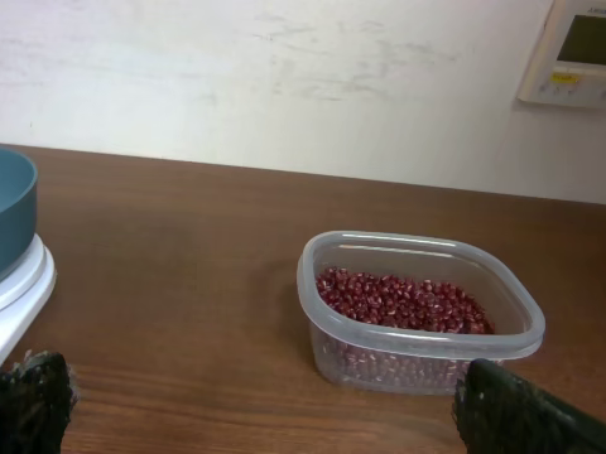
The range from the camera to the spot at (187, 73) is 55 cm.
The spot at (166, 225) lies at roughly 45 cm from the camera.
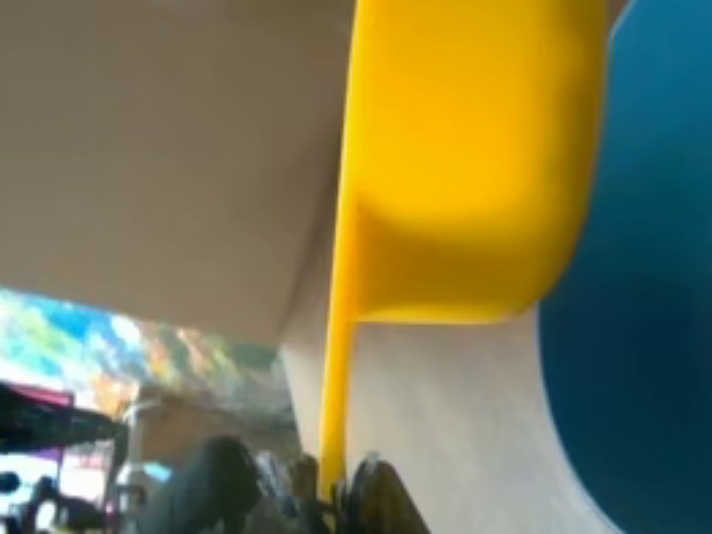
The range from the camera to the spot at (486, 480) is 52 cm.
The spot at (429, 260) lies at roughly 11 cm from the camera.
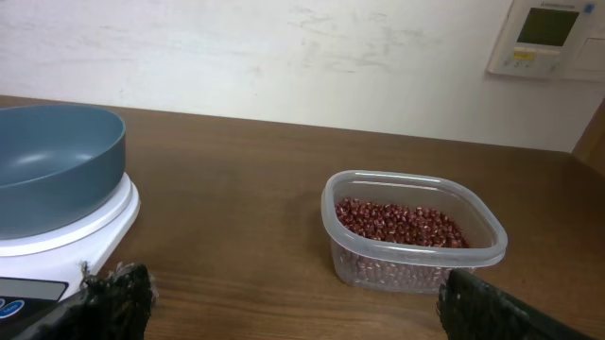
The range from the camera to the spot at (215, 228) is 35 cm.
The spot at (495, 27) lies at roughly 52 cm from the camera.
